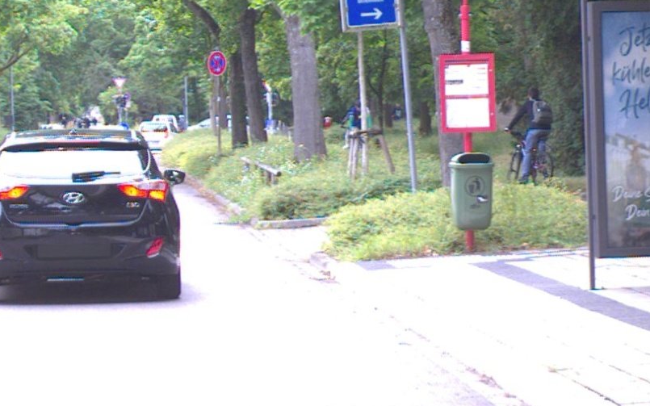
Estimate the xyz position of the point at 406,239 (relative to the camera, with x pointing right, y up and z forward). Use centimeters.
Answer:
(79, -35, 2661)

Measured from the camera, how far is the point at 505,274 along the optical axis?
2268 centimetres

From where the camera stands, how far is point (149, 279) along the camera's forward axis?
23.1 metres

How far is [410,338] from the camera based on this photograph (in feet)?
61.6

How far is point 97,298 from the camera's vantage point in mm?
23147

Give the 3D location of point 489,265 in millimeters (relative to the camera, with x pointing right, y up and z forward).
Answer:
(1433, -537, 24038)

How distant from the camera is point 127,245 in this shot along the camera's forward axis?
22.5 m

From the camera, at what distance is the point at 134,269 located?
2239 centimetres

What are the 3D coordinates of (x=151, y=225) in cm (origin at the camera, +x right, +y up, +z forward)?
(-140, -18, 2242)

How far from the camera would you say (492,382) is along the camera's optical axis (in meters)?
15.5

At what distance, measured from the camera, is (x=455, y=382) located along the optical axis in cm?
1551

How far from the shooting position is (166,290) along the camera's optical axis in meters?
24.3
